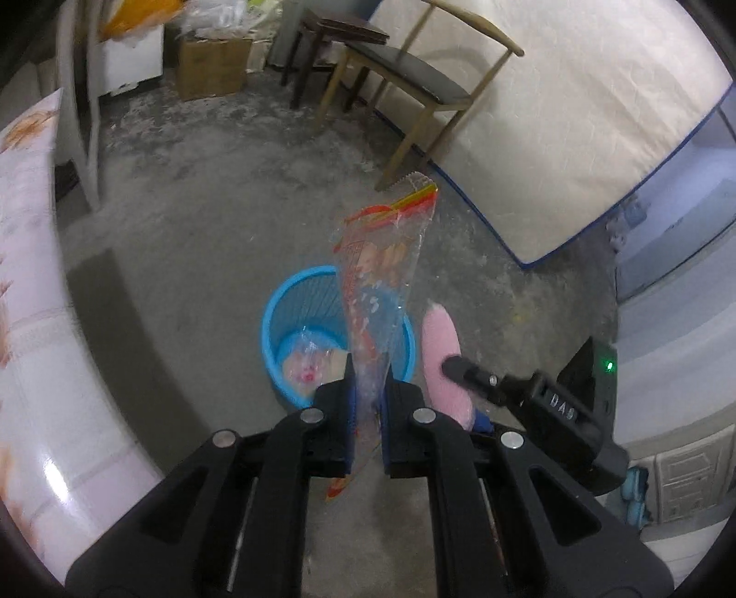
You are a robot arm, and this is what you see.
### What is the depth value of pixel <478, 169>, in millimeters?
1090 millimeters

### Pixel <232, 118> or pixel <262, 303>, farther from camera?
pixel <232, 118>

### Range to pixel <243, 342>, in millimeters?
573 millimeters

### For pixel <298, 299> and pixel <432, 93>, whose distance to the camera is larger?
pixel <432, 93>

### Say how far pixel <478, 169> is from pixel <546, 306>. [millimeters]
714 millimeters

